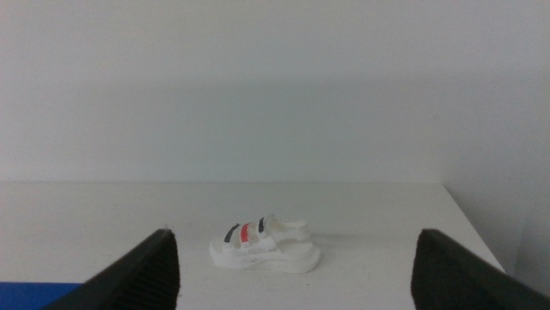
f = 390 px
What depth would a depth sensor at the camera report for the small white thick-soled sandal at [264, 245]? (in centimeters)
43.1 cm
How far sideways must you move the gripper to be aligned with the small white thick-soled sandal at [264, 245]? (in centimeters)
left 1.7 cm
